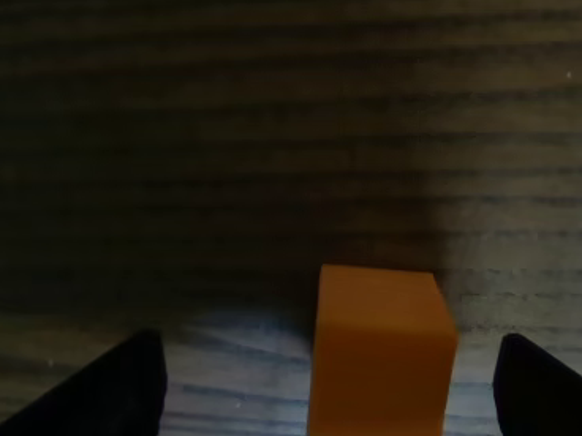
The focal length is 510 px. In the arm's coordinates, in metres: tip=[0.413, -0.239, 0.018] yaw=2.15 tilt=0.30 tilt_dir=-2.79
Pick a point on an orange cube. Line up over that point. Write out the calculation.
Orange cube: at (378, 357)
Spot straight below the gripper: (325, 364)
Gap right in the image ≈ 0.009 m
Gap up in the image ≈ 0.003 m
Image right, in the arm's axes = (cos(yaw), sin(yaw)) = (cos(2.15), sin(2.15)) = (-0.547, 0.837)
Image up, in the arm's axes = (-sin(yaw), cos(yaw)) = (-0.837, -0.547)
Move = gap right × image right + gap up × image up = 0.009 × (-0.547, 0.837) + 0.003 × (-0.837, -0.547) = (-0.007, 0.006) m
Target = tip + move = (0.413, -0.239) + (-0.007, 0.006) = (0.406, -0.233) m
Length of the move = √((-0.007)² + 0.006²) = 0.009 m
Lined up to begin with (within 0.02 m)? 0.009 < 0.02, so yes
